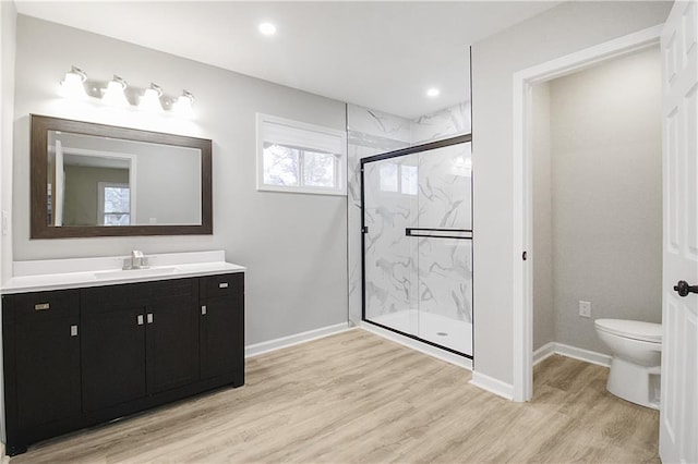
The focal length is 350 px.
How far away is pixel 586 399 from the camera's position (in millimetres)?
2320

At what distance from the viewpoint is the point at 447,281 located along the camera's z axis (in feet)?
12.1

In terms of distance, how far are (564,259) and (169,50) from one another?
3647 mm

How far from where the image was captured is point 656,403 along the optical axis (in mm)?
2189

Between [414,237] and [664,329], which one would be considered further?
[414,237]

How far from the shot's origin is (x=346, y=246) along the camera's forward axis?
380 centimetres

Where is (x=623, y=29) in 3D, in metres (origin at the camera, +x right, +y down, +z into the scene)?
(1.44, -1.06, 1.85)

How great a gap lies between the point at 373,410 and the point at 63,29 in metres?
3.18

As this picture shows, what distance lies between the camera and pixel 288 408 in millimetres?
2238

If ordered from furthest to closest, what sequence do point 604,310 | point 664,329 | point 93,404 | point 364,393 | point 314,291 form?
point 314,291 → point 604,310 → point 364,393 → point 93,404 → point 664,329

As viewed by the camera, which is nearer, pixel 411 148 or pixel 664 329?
pixel 664 329

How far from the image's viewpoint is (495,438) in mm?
1917

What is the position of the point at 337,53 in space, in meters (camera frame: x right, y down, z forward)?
(-0.09, -1.36, 2.70)

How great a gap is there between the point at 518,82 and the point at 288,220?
217 centimetres

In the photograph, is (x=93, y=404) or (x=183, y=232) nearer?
(x=93, y=404)

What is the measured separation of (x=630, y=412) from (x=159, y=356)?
2910 millimetres

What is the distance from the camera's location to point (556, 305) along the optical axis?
10.4 ft

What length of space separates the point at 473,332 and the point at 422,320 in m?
0.99

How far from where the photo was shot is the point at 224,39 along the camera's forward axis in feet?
8.18

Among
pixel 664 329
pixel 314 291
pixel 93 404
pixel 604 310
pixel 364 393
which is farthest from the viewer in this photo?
pixel 314 291

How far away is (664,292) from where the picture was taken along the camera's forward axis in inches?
65.2

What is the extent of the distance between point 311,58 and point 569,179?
2.39m

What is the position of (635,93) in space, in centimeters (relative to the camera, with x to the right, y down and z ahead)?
(218, -106, 269)
